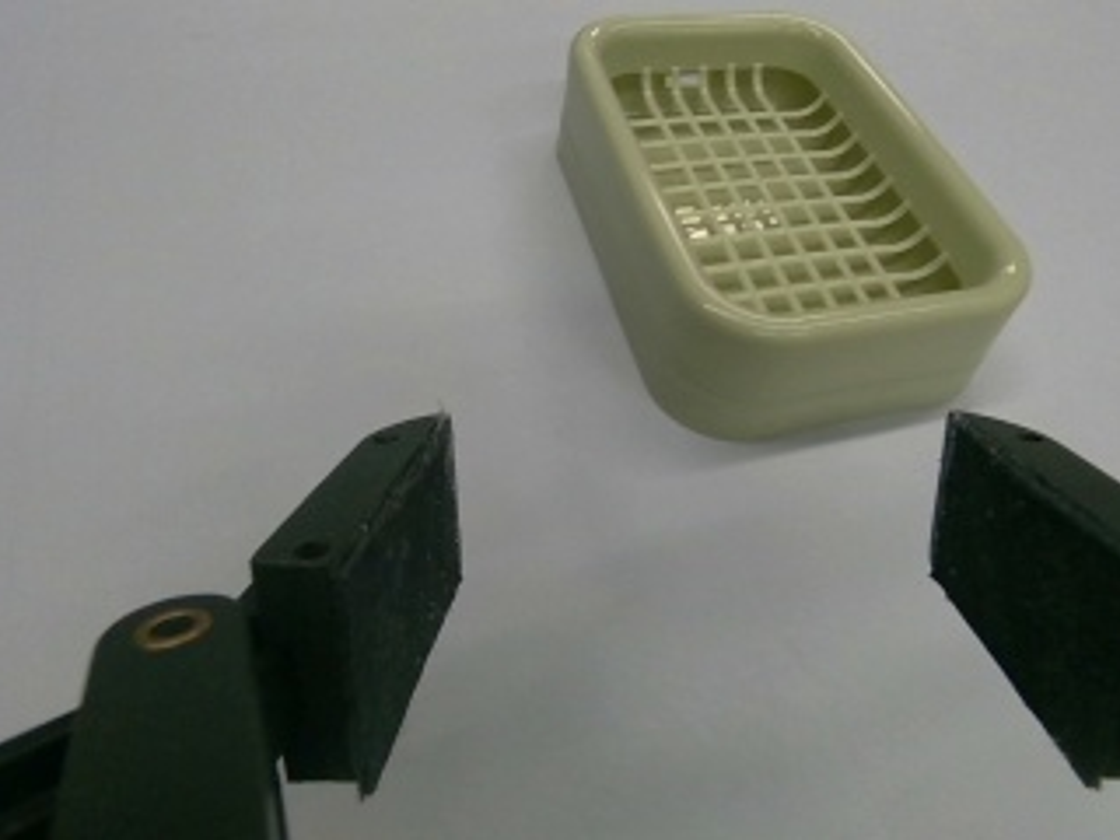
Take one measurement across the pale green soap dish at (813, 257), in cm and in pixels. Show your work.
Physical size: about 9.2 cm
Opposite edges: (606, 274), (940, 147)
Apparent size = sqrt((940 - 606)^2 + (274 - 147)^2) = 357 px
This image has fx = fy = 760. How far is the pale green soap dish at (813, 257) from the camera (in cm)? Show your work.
Distance = focal length * physical size / apparent size = 760 * 9.2 / 357 = 19.6 cm
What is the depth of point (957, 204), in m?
0.183
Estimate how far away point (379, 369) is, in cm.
17.3
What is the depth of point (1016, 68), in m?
0.287
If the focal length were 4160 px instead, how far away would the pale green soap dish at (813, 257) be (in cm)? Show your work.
Distance = focal length * physical size / apparent size = 4160 * 9.2 / 357 = 107.2 cm
